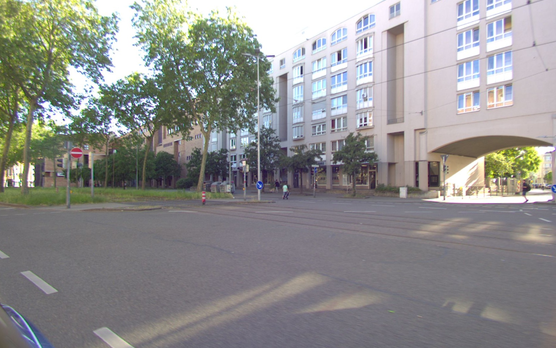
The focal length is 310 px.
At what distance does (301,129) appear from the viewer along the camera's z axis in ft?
141

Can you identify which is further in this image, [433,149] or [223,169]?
[223,169]

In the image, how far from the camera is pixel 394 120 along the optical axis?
112ft

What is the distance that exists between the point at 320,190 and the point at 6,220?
3176cm

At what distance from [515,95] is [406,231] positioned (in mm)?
23244

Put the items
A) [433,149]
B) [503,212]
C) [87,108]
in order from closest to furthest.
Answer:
[503,212], [433,149], [87,108]

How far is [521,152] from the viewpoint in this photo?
54.6m

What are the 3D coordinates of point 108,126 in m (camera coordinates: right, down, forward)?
(-24.89, -6.74, 45.85)

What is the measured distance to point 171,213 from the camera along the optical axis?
14.1m

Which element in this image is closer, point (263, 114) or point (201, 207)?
point (201, 207)

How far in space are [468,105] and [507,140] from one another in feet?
18.8

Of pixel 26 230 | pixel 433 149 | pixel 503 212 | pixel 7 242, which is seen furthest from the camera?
pixel 433 149

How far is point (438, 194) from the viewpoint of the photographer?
29.3 m

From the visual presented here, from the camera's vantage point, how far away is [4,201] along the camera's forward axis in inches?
862

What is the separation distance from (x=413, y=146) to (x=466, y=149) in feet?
23.0

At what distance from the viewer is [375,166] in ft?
120

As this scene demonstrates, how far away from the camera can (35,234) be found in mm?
8587

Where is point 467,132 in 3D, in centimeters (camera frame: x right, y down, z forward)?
(1666, -349, 2734)

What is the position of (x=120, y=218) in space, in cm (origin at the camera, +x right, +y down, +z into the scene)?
(-620, 170, 1221)

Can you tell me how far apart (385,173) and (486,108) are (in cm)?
1063

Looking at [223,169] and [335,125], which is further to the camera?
[223,169]

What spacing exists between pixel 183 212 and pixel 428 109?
25852 mm

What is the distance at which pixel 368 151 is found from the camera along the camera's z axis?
34.9 metres
